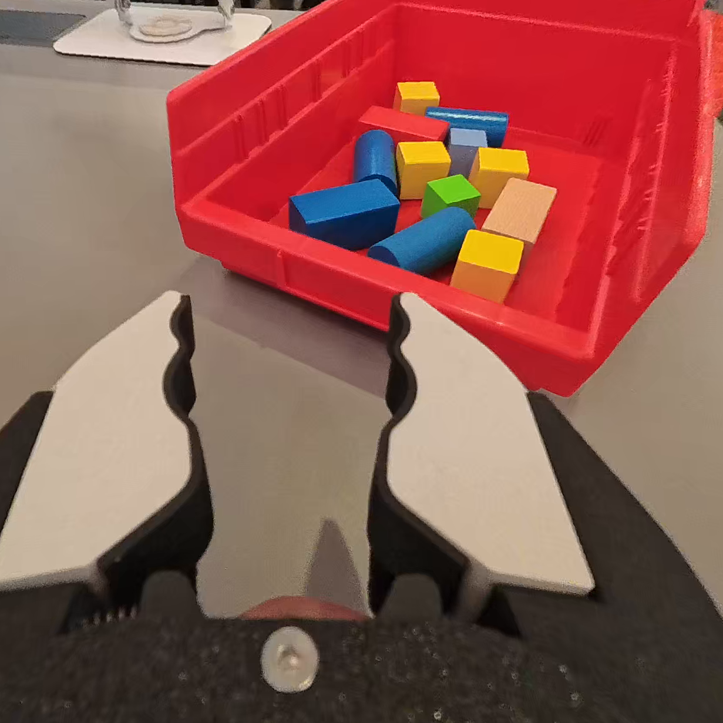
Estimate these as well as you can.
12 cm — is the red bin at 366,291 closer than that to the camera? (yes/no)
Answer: No
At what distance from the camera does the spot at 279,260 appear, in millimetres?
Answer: The camera is 219 mm from the spot at 279,260.
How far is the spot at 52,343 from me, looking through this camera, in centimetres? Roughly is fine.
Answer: It's about 23 cm away.
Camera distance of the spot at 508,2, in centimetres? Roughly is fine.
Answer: Depth: 35 cm.
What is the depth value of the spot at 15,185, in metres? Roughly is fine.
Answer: Its depth is about 0.32 m.
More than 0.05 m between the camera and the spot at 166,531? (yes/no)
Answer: Yes
